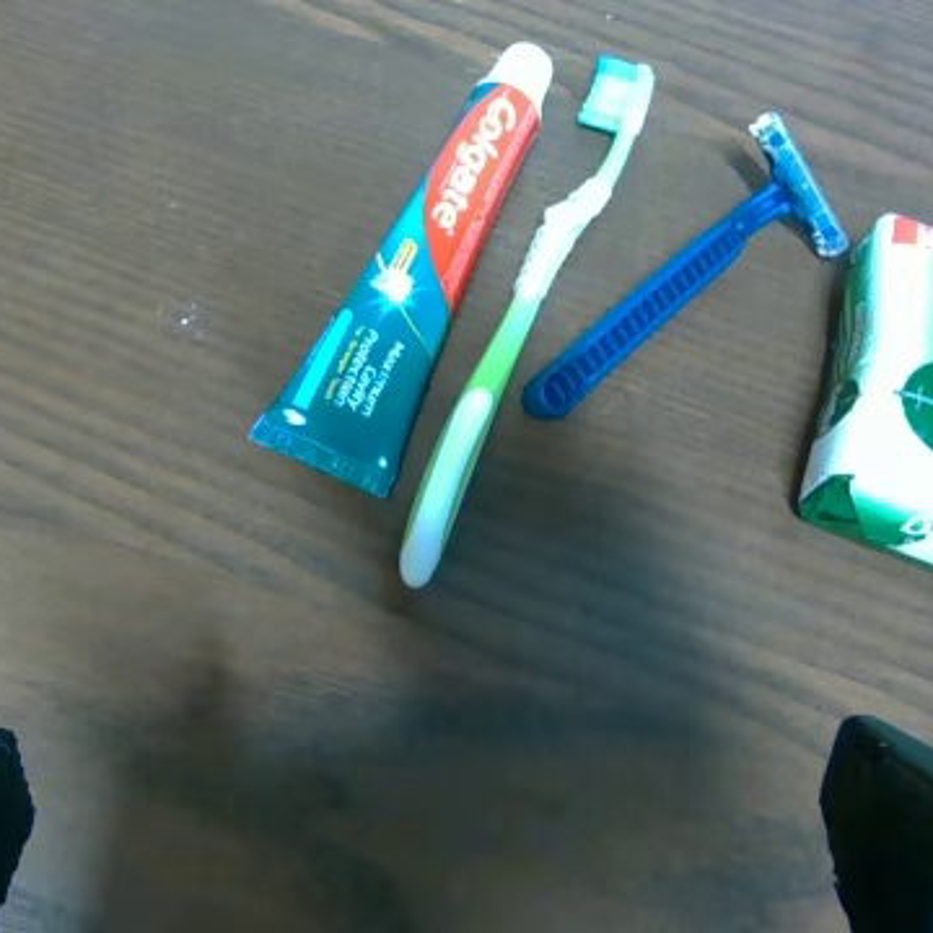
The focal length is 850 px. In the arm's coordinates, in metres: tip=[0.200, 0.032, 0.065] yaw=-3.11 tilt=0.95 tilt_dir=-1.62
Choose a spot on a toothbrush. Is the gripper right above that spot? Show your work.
Toothbrush: at (620, 92)
Where the gripper would land: (355, 826)
Gap right in the picture ≈ 0.075 m
Gap up in the picture ≈ 0.208 m
Picture right, in the arm's axes = (cos(yaw), sin(yaw)) = (cos(-3.11), sin(-3.11)) = (-1.000, -0.032)
Picture up, in the arm's axes = (-sin(yaw), cos(yaw)) = (0.032, -1.000)
Move = gap right × picture right + gap up × picture up = 0.075 × (-1.000, -0.032) + 0.208 × (0.032, -1.000) = (-0.068, -0.210) m
Target = tip + move = (0.200, 0.032) + (-0.068, -0.210) = (0.132, -0.178) m
Distance to move = √((-0.068)² + (-0.210)²) = 0.221 m
Lined up (within 0.02 m)? 0.221 ≥ 0.02, so no
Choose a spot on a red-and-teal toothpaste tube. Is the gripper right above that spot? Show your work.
Red-and-teal toothpaste tube: at (338, 418)
Where the gripper would land: (355, 826)
Gap right in the picture ≈ -0.007 m
Gap up in the picture ≈ 0.086 m
Picture right, in the arm's axes = (cos(yaw), sin(yaw)) = (cos(-3.11), sin(-3.11)) = (-1.000, -0.032)
Picture up, in the arm's axes = (-sin(yaw), cos(yaw)) = (0.032, -1.000)
Move = gap right × picture right + gap up × picture up = -0.007 × (-1.000, -0.032) + 0.086 × (0.032, -1.000) = (0.010, -0.086) m
Target = tip + move = (0.200, 0.032) + (0.010, -0.086) = (0.210, -0.054) m
Distance to move = √(0.010² + (-0.086)²) = 0.087 m
Lined up (within 0.02 m)? 0.087 ≥ 0.02, so no
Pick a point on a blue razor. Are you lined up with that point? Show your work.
Blue razor: at (794, 195)
Where the gripper would land: (355, 826)
Gap right in the picture ≈ 0.118 m
Gap up in the picture ≈ 0.165 m
Picture right, in the arm's axes = (cos(yaw), sin(yaw)) = (cos(-3.11), sin(-3.11)) = (-1.000, -0.032)
Picture up, in the arm's axes = (-sin(yaw), cos(yaw)) = (0.032, -1.000)
Move = gap right × picture right + gap up × picture up = 0.118 × (-1.000, -0.032) + 0.165 × (0.032, -1.000) = (-0.113, -0.169) m
Target = tip + move = (0.200, 0.032) + (-0.113, -0.169) = (0.087, -0.137) m
Distance to move = √((-0.113)² + (-0.169)²) = 0.203 m
Lined up (within 0.02 m)? 0.203 ≥ 0.02, so no
